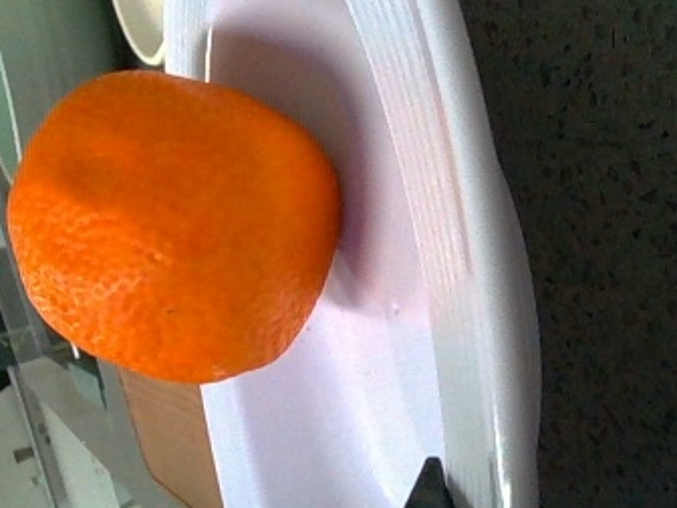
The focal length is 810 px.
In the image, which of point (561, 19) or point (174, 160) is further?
point (174, 160)

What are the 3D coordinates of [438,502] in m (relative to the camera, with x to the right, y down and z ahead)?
(0.011, 0.028, 0.087)

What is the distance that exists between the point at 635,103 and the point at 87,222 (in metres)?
0.095

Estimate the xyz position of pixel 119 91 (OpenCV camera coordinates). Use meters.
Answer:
(-0.043, -0.032, 0.162)

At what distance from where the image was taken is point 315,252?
16.5 centimetres

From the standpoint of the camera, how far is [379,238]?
167 mm

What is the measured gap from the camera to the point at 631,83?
0.389 ft

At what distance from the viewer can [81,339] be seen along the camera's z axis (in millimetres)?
158

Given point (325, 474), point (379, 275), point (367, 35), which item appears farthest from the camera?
point (325, 474)

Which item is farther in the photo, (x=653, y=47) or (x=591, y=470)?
(x=591, y=470)

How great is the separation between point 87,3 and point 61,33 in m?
0.020

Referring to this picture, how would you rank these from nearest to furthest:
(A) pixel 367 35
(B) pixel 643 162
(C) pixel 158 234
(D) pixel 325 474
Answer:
(A) pixel 367 35 → (B) pixel 643 162 → (C) pixel 158 234 → (D) pixel 325 474

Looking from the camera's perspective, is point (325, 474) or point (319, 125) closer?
point (319, 125)

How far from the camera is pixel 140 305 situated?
0.150 metres

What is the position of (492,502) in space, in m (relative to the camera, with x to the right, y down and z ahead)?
(0.013, 0.022, 0.068)

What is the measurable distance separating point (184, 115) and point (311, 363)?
3.17 inches

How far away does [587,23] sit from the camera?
12.3cm

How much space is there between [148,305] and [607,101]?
87mm

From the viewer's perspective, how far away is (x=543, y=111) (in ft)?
0.447

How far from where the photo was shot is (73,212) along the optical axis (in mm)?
148

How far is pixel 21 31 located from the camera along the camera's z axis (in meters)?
0.323

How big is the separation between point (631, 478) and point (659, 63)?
0.073m
